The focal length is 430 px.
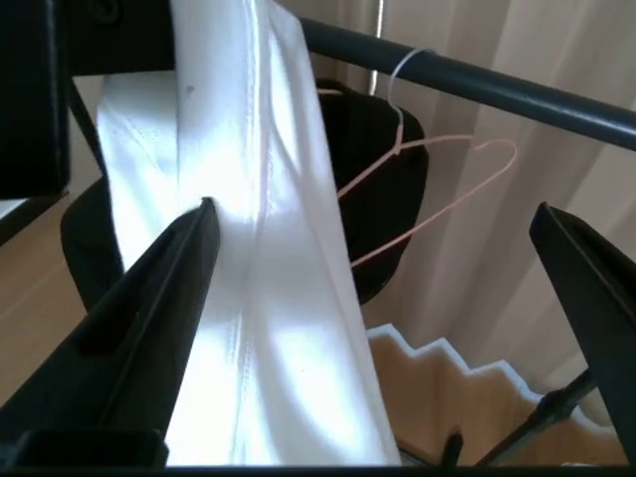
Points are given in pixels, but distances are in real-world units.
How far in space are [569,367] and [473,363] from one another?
262mm

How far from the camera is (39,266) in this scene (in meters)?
1.609

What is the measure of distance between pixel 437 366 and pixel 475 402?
150 millimetres

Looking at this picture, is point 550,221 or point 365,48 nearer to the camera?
point 550,221

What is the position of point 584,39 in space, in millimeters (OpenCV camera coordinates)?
(396, -297, 612)

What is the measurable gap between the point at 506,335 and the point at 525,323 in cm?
6.3

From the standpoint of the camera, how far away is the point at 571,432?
1.221 metres

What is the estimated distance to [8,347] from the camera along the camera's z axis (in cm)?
137.3

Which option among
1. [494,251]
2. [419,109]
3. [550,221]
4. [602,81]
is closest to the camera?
[550,221]

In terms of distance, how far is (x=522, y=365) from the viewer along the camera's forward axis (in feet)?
4.063

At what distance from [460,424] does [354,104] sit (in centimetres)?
110.2

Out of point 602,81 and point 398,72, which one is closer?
point 398,72

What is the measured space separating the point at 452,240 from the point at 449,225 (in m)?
0.056

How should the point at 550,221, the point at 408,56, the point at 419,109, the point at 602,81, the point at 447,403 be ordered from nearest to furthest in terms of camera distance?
the point at 550,221, the point at 408,56, the point at 602,81, the point at 419,109, the point at 447,403

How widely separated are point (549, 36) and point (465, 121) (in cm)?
18.1

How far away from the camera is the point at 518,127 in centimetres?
74.3

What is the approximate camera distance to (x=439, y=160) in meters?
0.840

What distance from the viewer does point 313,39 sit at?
33.8 cm

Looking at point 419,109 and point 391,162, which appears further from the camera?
point 419,109

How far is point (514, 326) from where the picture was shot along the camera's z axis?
1091mm

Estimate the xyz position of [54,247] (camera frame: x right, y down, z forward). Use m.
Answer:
(-0.988, 0.032, 1.675)

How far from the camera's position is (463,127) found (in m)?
0.764

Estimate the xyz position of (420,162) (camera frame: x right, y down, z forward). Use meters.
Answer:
(0.131, -0.098, 0.544)
